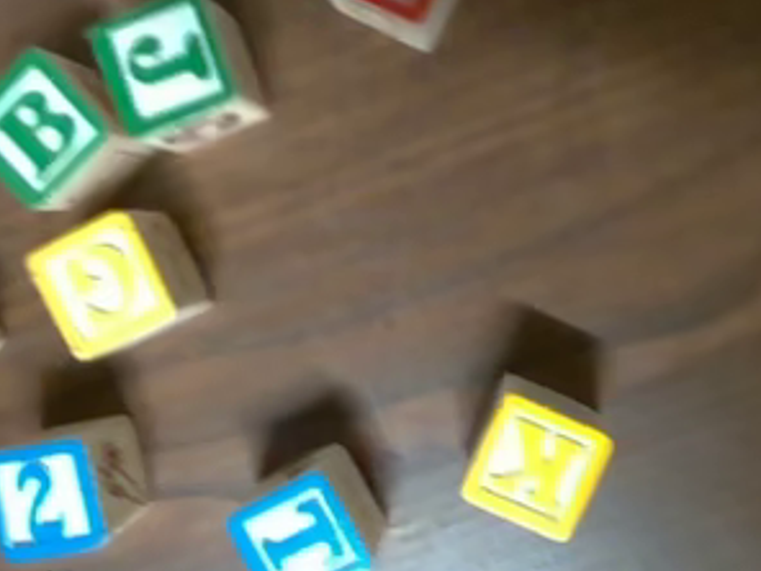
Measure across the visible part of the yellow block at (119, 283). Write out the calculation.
Physical size ≈ 3.3 cm
Edges: (89, 222), (146, 337)
Size in pixels = √((146 - 89)² + (337 - 222)²) = 128 px
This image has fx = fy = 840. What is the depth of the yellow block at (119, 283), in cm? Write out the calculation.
Depth = focal length × physical size / size in pixels = 840 × 3.3 / 128 = 21.7 cm
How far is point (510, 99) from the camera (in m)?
0.233
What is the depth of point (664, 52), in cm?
22.9
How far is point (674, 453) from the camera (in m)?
0.241
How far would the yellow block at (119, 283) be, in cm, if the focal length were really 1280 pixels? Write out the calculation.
Depth = focal length × physical size / size in pixels = 1280 × 3.3 / 128 = 33.0 cm
